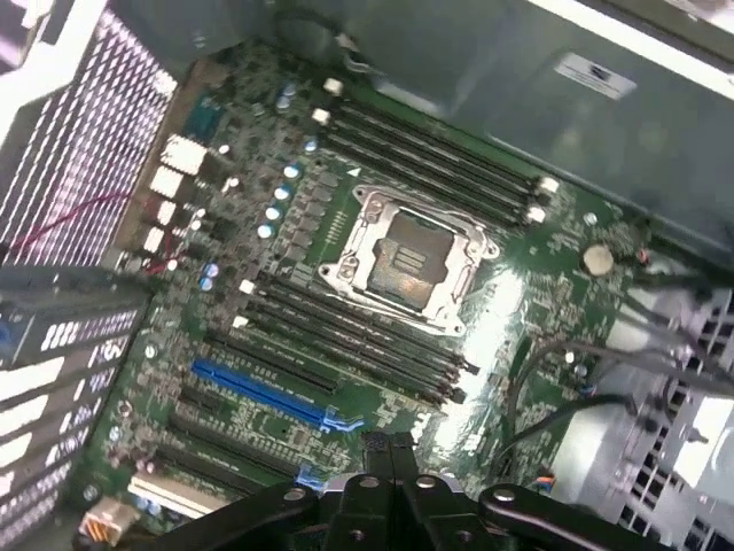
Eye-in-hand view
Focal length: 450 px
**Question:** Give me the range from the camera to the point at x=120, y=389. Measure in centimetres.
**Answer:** 29.7

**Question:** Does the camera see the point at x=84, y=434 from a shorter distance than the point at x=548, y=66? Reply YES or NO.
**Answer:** NO

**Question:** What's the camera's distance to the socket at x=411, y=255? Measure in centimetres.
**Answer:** 30.0

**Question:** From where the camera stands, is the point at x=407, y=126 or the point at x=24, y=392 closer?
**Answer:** point at x=24, y=392

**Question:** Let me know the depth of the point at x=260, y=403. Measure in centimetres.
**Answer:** 30.0

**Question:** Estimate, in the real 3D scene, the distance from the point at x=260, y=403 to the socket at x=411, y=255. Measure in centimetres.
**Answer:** 14.0

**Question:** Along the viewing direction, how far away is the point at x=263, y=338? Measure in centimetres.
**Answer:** 29.9

